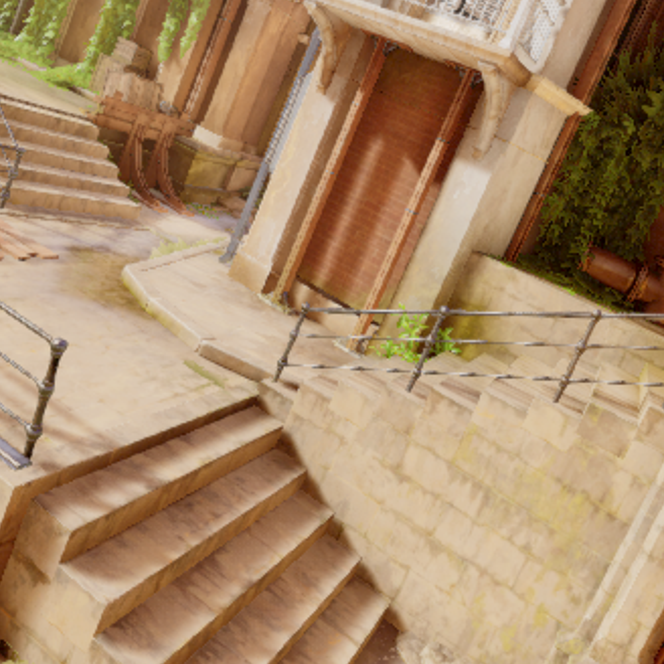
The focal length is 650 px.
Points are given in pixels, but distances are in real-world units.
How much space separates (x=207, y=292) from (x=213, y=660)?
5.14 metres

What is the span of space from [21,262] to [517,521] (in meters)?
6.60

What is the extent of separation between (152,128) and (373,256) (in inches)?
271

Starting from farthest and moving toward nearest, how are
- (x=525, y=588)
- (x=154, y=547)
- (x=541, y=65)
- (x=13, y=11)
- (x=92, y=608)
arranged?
(x=13, y=11) → (x=541, y=65) → (x=525, y=588) → (x=154, y=547) → (x=92, y=608)

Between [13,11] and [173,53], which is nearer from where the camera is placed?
[173,53]

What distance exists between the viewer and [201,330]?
8.13 m

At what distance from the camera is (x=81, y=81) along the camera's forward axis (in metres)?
15.9

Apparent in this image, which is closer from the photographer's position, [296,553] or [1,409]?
[1,409]

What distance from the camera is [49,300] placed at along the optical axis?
7.82 metres

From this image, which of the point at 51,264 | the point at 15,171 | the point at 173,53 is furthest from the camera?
the point at 173,53

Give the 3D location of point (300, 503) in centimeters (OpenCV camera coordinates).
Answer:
(-29, 176, 738)

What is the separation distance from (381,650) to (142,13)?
15332 millimetres

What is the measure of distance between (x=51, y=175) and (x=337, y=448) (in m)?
7.08

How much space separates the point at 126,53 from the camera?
15.6 m

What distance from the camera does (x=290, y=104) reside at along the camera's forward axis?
995 cm

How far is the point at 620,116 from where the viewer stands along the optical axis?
354 inches

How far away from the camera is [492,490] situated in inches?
261

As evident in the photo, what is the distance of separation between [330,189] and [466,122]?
2273mm

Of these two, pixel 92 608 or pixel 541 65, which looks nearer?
pixel 92 608

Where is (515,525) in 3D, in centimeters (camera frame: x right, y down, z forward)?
(183, 185, 657)

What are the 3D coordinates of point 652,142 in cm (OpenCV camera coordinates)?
(496, -292, 922)

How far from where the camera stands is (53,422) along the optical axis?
581 centimetres

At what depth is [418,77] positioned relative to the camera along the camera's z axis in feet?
30.0
